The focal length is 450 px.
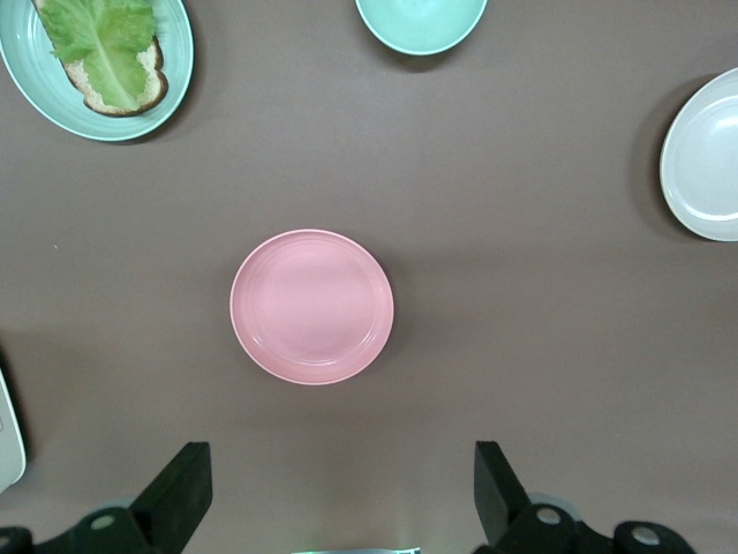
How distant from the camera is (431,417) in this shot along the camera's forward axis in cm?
60.3

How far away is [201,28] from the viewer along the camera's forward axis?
0.48 m

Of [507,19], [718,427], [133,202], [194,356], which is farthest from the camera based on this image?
[718,427]

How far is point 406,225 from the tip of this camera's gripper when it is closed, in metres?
0.40

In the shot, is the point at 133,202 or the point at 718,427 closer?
the point at 133,202

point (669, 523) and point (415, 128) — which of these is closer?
point (415, 128)

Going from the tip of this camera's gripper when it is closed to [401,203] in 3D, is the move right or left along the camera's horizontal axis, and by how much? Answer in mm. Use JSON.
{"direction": "right", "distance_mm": 45}

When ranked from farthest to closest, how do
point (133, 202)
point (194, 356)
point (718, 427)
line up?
point (718, 427), point (194, 356), point (133, 202)

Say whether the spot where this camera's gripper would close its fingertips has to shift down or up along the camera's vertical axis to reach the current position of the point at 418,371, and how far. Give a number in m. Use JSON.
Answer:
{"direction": "down", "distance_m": 0.054}

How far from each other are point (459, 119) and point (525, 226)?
0.15 m

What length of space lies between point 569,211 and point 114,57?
53.0cm

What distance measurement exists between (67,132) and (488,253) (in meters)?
0.51

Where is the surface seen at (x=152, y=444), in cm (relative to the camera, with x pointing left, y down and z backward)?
(30.1, 22.3, -60.7)

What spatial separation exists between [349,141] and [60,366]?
1.543ft

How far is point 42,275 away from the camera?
1.786 feet

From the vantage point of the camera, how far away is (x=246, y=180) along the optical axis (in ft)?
1.71

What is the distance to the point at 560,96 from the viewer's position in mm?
504

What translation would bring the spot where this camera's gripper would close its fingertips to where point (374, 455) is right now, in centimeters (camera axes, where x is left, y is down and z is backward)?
(-1.2, 17.7, -45.2)

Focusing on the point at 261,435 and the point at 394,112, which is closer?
the point at 394,112

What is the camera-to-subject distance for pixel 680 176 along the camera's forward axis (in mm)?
517

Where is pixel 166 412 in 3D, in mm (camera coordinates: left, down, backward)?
(276, 175, -595)

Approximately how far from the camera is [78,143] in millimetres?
507

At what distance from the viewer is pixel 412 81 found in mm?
498

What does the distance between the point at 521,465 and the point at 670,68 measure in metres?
0.53

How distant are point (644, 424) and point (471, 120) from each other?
1.551 feet

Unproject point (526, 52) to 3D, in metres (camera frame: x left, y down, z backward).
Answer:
(-0.171, -0.255, -0.492)

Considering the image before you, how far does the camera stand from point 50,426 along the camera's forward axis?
23.49 inches
